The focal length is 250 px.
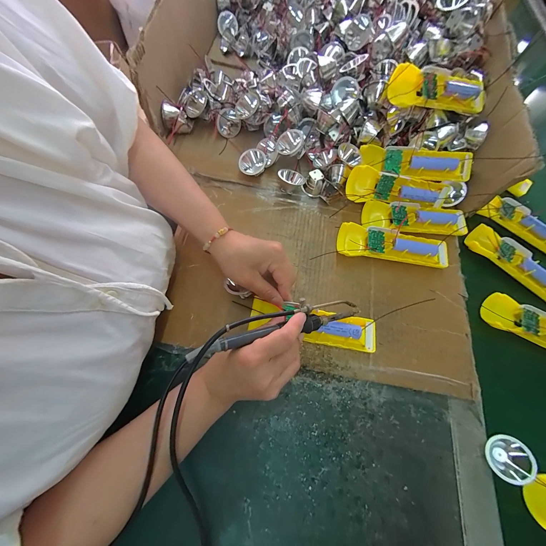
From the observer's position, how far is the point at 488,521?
245 millimetres

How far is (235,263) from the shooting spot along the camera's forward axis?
0.282 meters

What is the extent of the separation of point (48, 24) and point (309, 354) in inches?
15.31

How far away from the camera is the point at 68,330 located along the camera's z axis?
175mm

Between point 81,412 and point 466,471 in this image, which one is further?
point 466,471

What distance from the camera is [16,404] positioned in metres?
0.150

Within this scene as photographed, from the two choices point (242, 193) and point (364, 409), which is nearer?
point (364, 409)

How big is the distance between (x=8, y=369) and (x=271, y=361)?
181 millimetres

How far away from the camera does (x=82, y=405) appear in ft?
0.608

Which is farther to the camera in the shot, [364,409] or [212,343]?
[364,409]

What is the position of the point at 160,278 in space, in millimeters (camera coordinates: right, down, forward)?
(-120, 6, 263)

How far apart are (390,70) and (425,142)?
0.412ft

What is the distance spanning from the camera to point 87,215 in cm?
19.7

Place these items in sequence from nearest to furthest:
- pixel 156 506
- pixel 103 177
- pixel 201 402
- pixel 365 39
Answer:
pixel 103 177, pixel 201 402, pixel 156 506, pixel 365 39

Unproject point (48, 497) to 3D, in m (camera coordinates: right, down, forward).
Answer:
(-0.170, 0.170, 0.186)

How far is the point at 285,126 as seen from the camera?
0.405m

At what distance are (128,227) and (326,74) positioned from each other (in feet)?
1.164

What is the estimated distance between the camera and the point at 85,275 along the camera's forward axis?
185 mm

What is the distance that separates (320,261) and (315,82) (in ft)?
0.951

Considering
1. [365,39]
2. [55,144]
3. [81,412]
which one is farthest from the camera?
[365,39]

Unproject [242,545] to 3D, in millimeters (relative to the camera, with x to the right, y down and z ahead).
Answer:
(-30, 267, 241)

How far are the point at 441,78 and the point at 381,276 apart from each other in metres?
0.278

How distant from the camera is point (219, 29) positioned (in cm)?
51.5
